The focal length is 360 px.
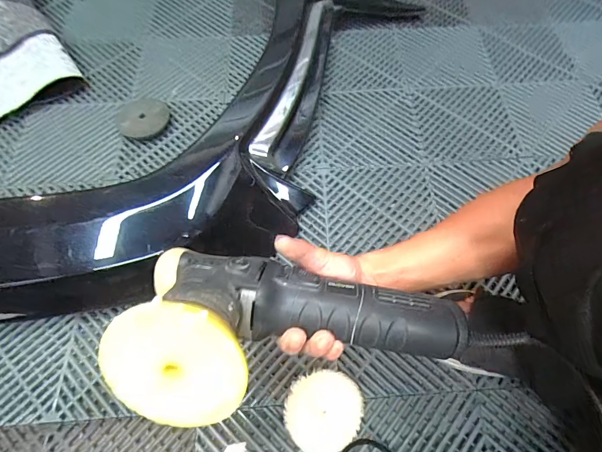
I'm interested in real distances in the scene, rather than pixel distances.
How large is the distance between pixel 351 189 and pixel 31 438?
59.1 cm

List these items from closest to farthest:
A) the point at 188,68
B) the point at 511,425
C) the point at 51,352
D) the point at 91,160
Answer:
the point at 511,425 → the point at 51,352 → the point at 91,160 → the point at 188,68

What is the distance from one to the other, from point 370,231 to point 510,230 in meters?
0.28

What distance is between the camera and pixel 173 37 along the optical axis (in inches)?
34.40

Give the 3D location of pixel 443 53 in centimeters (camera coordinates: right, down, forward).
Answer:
(32.1, -38.5, 76.6)

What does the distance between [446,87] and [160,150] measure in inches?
23.70

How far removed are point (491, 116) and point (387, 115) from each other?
0.21m

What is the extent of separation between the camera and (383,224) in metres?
0.62

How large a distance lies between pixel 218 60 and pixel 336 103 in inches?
11.58

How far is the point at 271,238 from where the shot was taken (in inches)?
24.16

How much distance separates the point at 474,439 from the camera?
47.1 cm

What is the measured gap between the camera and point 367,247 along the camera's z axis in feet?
1.99

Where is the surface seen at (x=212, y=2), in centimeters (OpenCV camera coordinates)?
(-21.9, -56.3, 91.6)

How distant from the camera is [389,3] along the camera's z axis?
2.726ft

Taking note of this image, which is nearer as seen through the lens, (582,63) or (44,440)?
(44,440)

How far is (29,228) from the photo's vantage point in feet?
1.67

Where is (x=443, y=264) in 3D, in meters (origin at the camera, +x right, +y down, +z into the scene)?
(0.157, 0.041, 0.374)

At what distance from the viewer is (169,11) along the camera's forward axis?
91.1 cm

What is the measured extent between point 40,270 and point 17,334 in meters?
0.17

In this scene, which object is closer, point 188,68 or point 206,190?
point 206,190

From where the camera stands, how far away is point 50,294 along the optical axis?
0.52m

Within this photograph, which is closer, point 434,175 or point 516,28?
point 434,175

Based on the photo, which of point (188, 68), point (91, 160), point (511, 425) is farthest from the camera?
point (188, 68)
